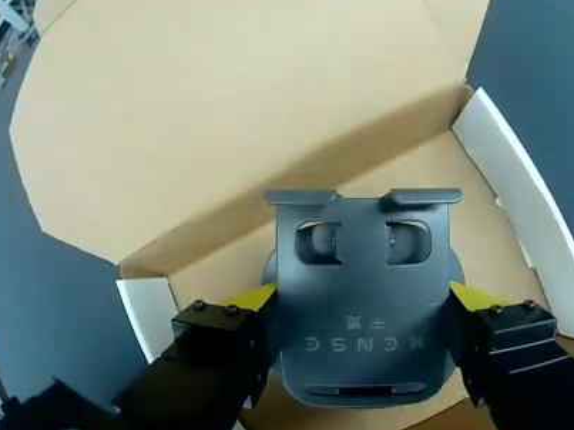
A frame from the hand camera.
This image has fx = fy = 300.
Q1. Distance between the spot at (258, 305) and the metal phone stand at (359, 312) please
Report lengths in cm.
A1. Approximately 3.4 cm.

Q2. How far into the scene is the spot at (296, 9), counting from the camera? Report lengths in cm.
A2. Roughly 10.3 cm from the viewpoint.

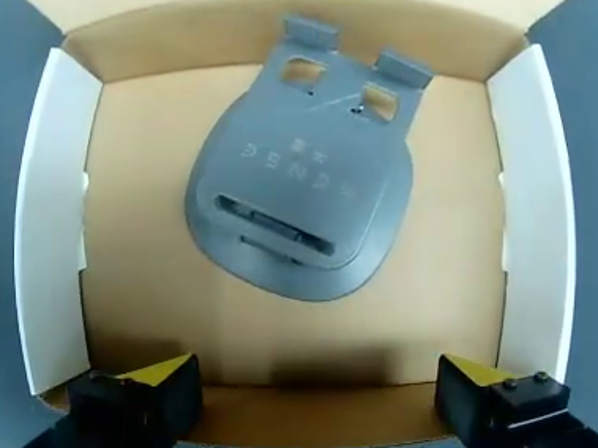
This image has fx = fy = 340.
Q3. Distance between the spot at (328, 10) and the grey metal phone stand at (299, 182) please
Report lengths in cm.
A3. Approximately 6.9 cm.

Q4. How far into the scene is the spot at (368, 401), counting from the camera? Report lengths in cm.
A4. Roughly 11.3 cm from the viewpoint.

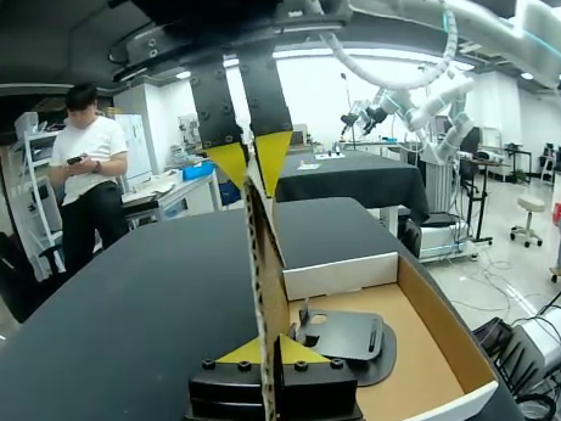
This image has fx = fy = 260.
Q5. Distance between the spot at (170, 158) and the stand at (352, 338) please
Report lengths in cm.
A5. Approximately 489.6 cm.

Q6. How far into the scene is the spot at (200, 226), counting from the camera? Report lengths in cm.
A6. Roughly 63.7 cm from the viewpoint.

